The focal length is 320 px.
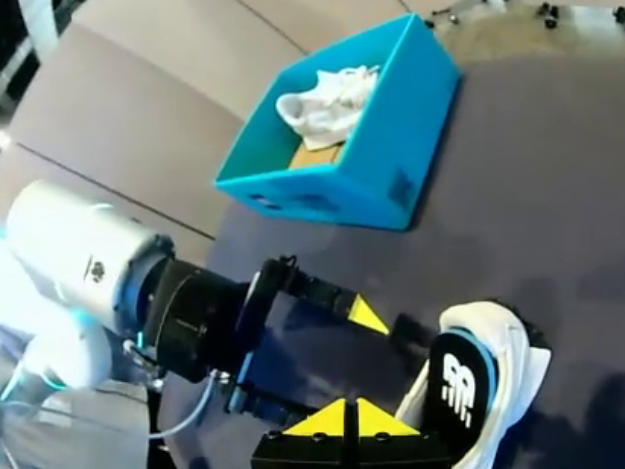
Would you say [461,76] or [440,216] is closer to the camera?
[440,216]

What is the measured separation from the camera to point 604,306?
0.626ft

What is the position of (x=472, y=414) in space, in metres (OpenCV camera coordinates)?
(0.111, 0.124, 0.178)

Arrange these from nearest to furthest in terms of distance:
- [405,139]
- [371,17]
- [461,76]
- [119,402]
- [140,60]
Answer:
[405,139] → [461,76] → [119,402] → [140,60] → [371,17]

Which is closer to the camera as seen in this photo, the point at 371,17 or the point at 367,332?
the point at 367,332

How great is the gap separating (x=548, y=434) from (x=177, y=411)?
0.788 metres

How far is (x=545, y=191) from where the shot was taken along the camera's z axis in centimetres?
28.0

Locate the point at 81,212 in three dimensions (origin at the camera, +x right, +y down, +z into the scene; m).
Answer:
(-0.204, -0.028, 0.228)

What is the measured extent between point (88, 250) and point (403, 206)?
34.2cm

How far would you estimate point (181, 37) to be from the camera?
1.443 metres

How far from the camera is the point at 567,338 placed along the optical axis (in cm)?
20.6

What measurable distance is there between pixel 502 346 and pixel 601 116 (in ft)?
1.071

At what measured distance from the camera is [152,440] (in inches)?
28.54

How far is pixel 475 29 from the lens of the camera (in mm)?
1665

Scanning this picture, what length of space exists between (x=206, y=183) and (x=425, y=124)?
5.164 feet

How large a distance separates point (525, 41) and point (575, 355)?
196.2 centimetres

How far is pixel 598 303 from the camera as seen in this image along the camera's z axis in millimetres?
196

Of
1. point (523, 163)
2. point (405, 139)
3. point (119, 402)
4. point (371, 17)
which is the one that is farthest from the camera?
point (371, 17)

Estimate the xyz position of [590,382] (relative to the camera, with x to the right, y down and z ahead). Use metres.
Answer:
(0.235, 0.118, 0.172)

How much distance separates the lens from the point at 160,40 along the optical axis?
1.363m

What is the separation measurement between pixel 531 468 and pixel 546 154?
1.103 feet

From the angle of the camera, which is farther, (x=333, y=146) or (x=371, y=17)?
(x=371, y=17)

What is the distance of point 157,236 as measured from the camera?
0.243 meters
